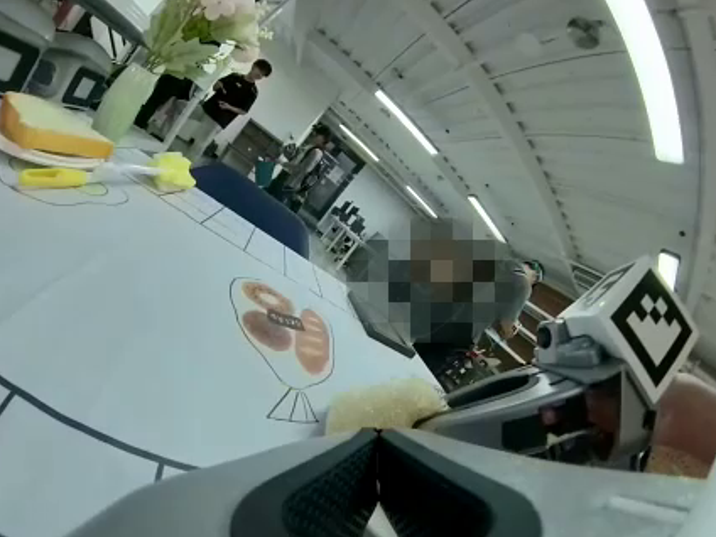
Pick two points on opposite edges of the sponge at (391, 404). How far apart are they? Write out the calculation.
Real size ≈ 8.0 cm
Edge pixels: (328, 410), (444, 399)
Size in the image = √((444 − 328)² + (410 − 399)²) = 117 px
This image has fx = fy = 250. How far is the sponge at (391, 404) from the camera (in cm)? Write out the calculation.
Distance = focal length × real size / size in the image = 250 × 8.0 / 117 = 17.1 cm
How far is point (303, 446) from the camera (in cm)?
8.5
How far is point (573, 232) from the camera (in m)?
3.008
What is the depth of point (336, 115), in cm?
390.4
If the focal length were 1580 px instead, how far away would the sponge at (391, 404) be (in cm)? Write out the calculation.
Distance = focal length × real size / size in the image = 1580 × 8.0 / 117 = 108.0 cm
